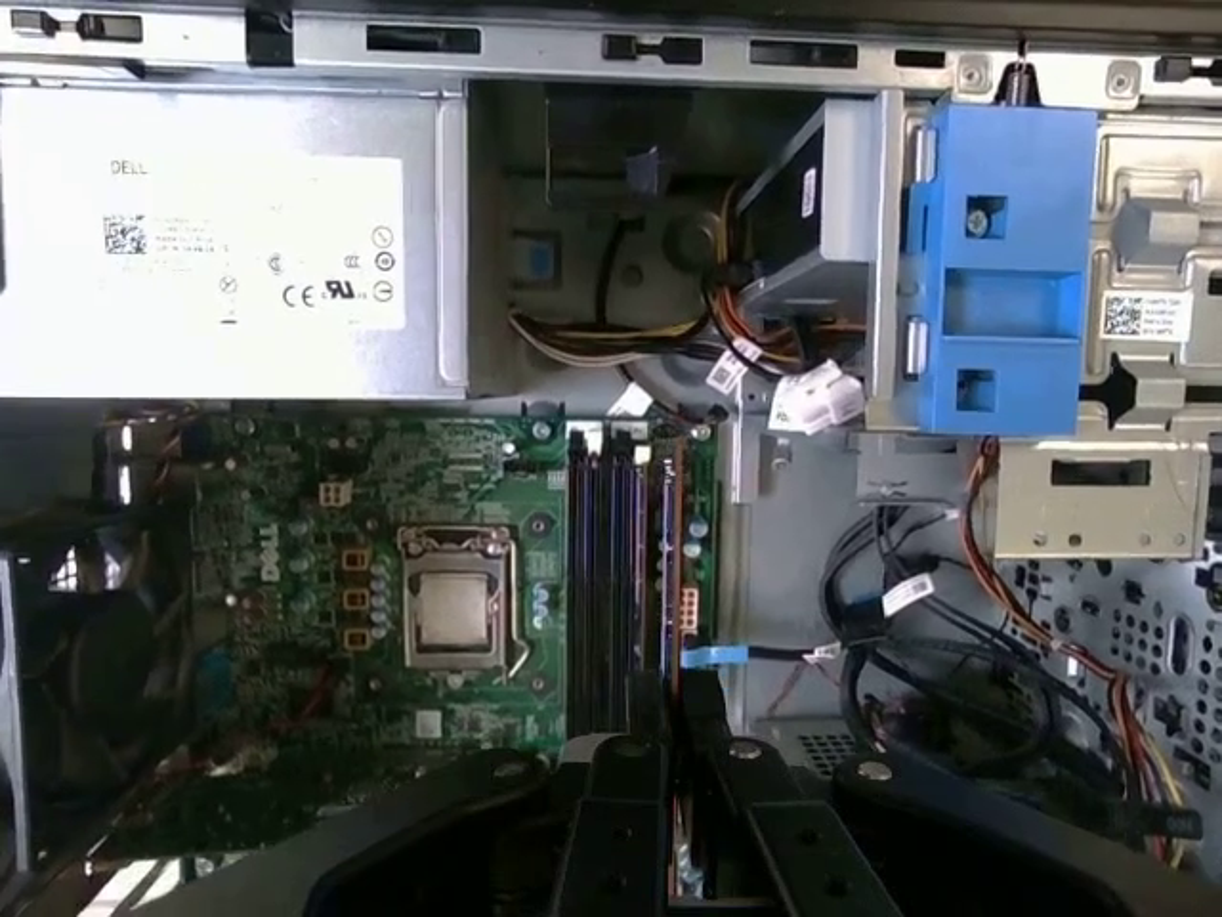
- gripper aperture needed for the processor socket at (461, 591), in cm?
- 5.0cm.
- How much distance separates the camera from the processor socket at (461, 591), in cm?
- 34.2cm.
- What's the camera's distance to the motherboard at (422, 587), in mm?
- 340mm.
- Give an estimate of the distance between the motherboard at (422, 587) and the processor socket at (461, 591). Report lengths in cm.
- 1.7cm.
